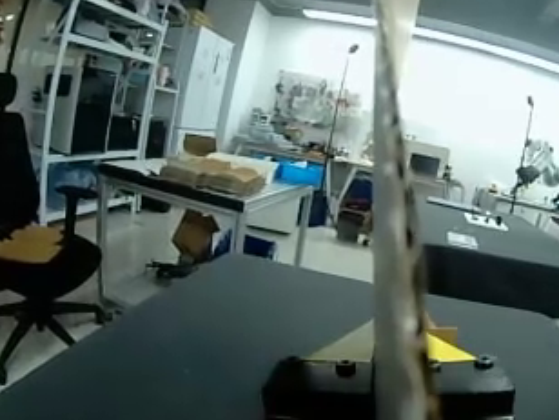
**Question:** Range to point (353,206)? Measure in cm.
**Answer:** 416.2

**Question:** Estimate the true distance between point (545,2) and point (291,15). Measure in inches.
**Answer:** 128.4

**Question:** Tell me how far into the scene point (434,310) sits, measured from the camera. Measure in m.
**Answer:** 0.637

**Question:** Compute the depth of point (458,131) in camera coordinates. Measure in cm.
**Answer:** 427.4

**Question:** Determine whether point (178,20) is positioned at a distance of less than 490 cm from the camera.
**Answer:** yes

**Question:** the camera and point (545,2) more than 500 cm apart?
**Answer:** no

